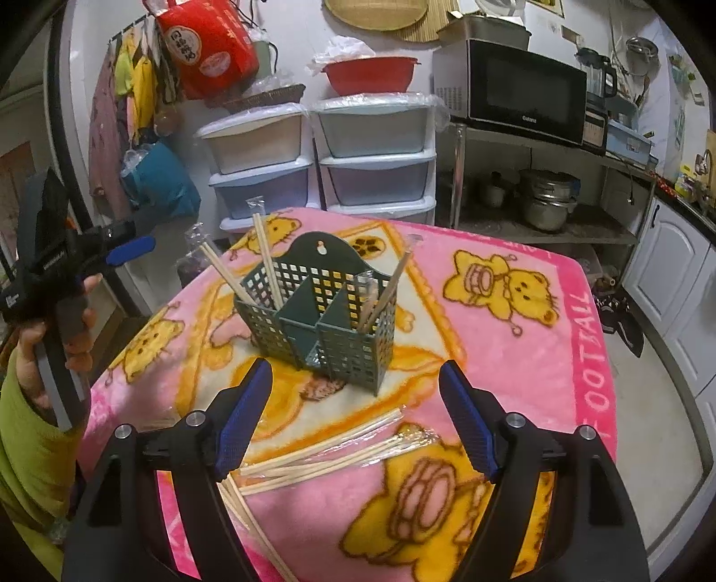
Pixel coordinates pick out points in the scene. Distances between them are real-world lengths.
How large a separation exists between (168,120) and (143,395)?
0.995m

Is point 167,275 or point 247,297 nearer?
point 247,297

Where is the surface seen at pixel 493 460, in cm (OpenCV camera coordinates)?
(4.0, 4.8, 6.1)

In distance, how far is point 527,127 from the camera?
1.847 ft

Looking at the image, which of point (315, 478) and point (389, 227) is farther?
point (389, 227)

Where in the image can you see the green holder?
(322,308)

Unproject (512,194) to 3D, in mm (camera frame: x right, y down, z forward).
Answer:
(638, -406, 933)

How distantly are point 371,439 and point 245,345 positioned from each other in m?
0.231

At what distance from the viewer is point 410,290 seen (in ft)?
1.452

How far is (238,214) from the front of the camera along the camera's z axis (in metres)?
0.830

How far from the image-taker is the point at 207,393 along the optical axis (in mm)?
320

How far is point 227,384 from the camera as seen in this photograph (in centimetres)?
33.2

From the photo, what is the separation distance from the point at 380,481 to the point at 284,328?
19.4cm

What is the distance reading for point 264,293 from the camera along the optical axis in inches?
13.69

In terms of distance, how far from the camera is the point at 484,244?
53.4 cm

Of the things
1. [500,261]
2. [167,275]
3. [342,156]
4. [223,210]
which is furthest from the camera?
[167,275]

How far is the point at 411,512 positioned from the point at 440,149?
114.3cm

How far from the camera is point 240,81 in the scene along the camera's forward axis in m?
0.670
